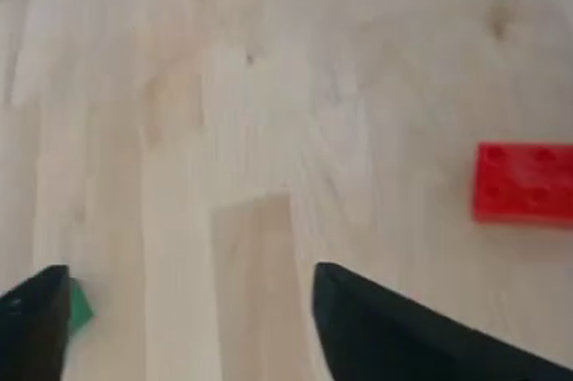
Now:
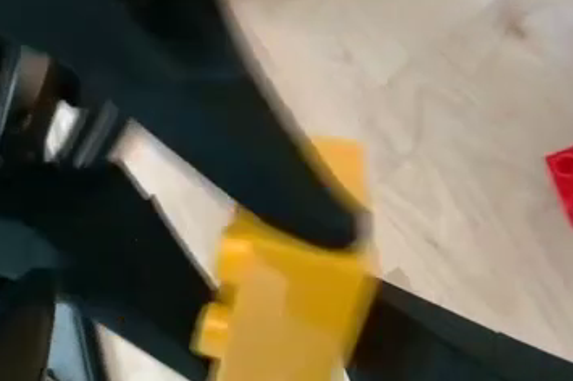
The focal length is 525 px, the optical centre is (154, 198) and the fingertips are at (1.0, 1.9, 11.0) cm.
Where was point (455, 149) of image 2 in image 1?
[394, 109]
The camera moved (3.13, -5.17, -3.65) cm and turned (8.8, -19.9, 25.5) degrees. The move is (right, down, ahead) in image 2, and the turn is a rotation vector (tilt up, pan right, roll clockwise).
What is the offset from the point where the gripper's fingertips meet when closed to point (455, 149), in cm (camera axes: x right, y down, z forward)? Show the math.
Same point in image 1: (394, 109)
Lens distortion: small
With the camera's turn undone = (394, 109) rotated by (-8.8, 19.9, -25.5) degrees = (583, 18)
Shift in y = 18 - 149 = -131 px
Pixels from centre = 18 - 198 = -180 px
Depth = (focal length * move down - pixels from centre * move ahead) / shift = (525 * (-5.17) - (-180) * (-3.65)) / (-131) = (-2714.25 - 657) / (-131) = -3371.25 / (-131) = 25.7 cm
Right of the camera: about 14.9 cm
Down from the camera: about -2.4 cm
Offset = (right, down, depth) - fingertips = (14.9, -2.4, 25.7) - (1.0, 1.9, 11.0) = (13.9, -4.3, 14.7) cm
Between the fingers? no
